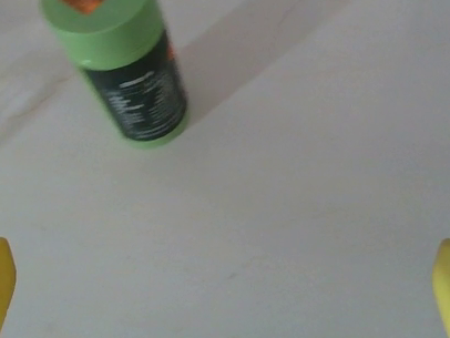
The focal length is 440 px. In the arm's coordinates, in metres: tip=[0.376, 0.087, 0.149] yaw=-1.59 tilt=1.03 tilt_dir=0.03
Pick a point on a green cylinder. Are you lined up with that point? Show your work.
Green cylinder: pixel (100, 2)
Where the gripper would land if lowered straight down: (244, 326)
Offset right in the picture ≈ -0.054 m
Offset up in the picture ≈ 0.111 m
Picture right, in the arm's axes = (cos(yaw), sin(yaw)) = (cos(-1.59), sin(-1.59)) = (-0.019, -1.000)
Picture up, in the arm's axes = (-sin(yaw), cos(yaw)) = (1.000, -0.019)
Move = offset right × picture right + offset up × picture up = -0.054 × (-0.019, -1.000) + 0.111 × (1.000, -0.019) = (0.112, 0.052) m
Target = tip + move = (0.376, 0.087) + (0.112, 0.052) = (0.488, 0.139) m
Distance to move = √(0.112² + 0.052²) = 0.123 m
Lined up (within 0.02 m)? 0.123 ≥ 0.02, so no
